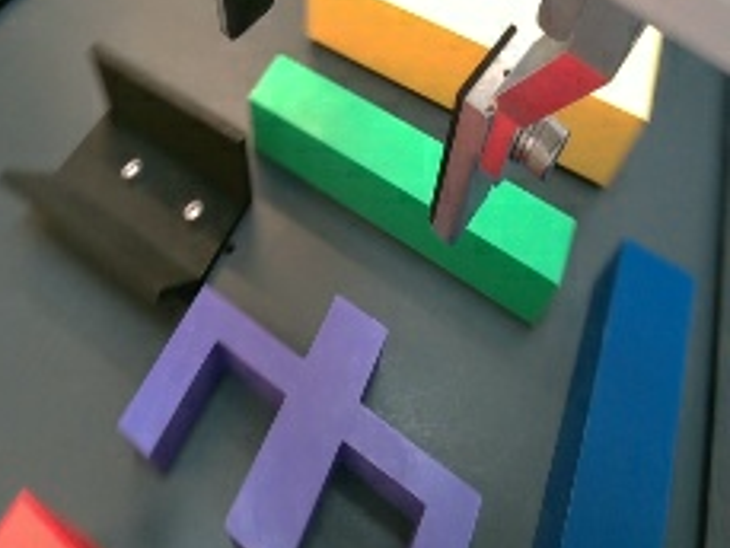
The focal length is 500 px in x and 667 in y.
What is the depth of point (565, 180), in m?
0.338
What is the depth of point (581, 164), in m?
0.330
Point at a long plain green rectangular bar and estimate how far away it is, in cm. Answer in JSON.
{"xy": [514, 246], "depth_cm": 27.1}
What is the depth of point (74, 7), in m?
0.412
